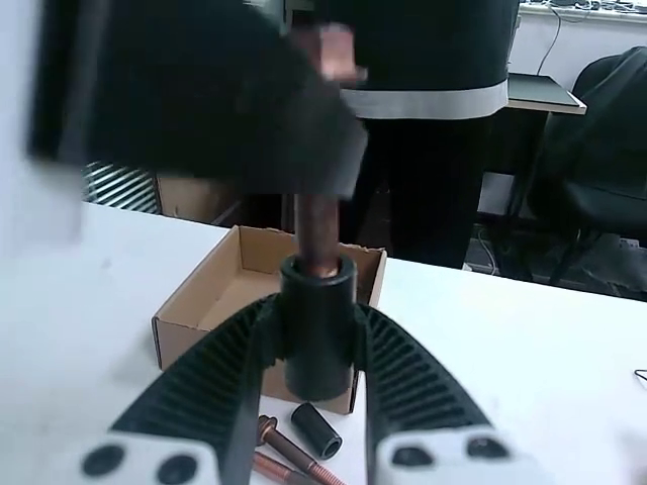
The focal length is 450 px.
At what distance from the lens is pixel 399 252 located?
101.8 centimetres

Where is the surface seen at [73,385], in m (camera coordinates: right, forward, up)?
(-0.186, 0.328, -0.102)

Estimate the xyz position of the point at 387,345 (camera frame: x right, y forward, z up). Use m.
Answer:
(0.013, 0.111, -0.025)

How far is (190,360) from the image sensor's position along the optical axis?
0.102 meters

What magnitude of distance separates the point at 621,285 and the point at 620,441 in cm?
157.0

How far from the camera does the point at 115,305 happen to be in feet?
1.343

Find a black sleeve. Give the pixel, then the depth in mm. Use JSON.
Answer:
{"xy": [318, 329], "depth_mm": 121}

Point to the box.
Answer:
(191,323)

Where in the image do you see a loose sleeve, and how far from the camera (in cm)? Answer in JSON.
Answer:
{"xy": [316, 430], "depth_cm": 29.3}

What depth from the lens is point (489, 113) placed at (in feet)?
2.707

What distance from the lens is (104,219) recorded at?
54.4 centimetres

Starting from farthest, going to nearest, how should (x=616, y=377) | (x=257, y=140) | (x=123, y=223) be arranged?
(x=123, y=223), (x=616, y=377), (x=257, y=140)

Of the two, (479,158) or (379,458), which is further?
(479,158)

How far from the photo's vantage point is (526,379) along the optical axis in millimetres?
365

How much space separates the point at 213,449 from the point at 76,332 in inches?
13.95

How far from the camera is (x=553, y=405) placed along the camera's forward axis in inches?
13.52

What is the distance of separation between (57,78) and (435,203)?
89.4 centimetres

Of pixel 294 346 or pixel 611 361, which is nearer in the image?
pixel 294 346

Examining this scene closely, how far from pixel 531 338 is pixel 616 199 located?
130.4 cm

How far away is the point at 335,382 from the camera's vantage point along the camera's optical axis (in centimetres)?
13.0
